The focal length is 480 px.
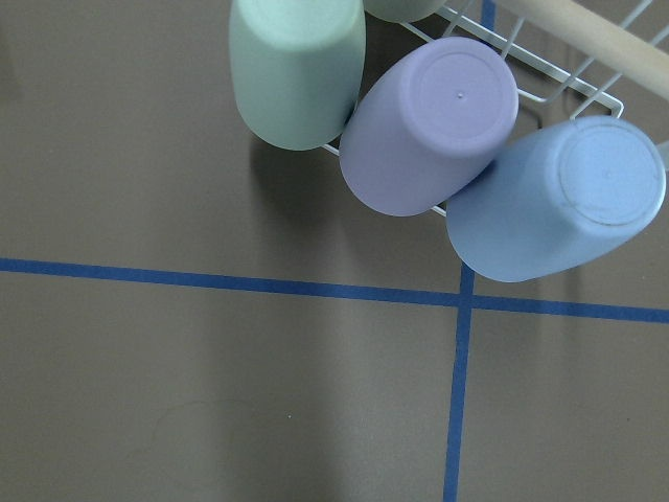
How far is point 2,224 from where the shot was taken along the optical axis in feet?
1.230

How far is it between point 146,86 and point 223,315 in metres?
0.185

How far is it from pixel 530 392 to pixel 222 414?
23.2 cm

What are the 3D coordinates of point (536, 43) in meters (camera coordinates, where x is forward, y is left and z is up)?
(0.355, -0.149, 0.152)

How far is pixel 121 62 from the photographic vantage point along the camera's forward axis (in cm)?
37.0

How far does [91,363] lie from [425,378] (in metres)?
0.256

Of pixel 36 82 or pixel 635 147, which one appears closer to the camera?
pixel 635 147

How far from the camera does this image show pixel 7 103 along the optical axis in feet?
1.229

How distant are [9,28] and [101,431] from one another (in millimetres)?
322

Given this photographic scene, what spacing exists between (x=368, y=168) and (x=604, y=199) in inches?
4.35

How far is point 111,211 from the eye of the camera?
1.217 feet

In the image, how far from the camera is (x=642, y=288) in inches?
13.91

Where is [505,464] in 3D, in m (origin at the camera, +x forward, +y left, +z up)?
(0.358, -0.127, -0.160)

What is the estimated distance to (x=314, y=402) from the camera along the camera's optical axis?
0.364 meters

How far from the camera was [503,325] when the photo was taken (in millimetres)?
358

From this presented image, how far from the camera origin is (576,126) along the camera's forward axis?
20.3 cm

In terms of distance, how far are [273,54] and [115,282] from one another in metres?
0.240

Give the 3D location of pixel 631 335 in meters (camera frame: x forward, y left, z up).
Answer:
(0.354, -0.219, -0.063)

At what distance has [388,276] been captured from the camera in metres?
0.362

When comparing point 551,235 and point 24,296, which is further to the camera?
point 24,296
